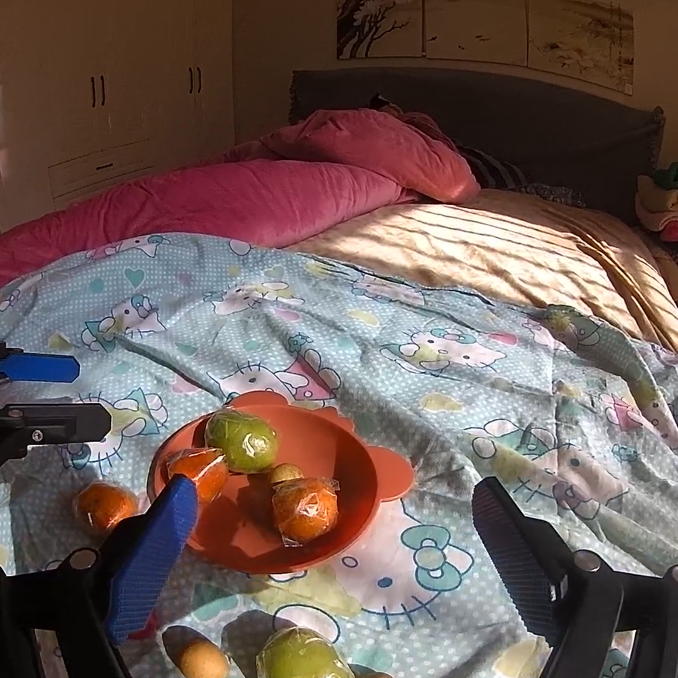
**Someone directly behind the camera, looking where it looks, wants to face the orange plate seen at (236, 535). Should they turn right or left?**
left

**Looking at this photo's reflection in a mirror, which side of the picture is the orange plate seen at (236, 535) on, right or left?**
right

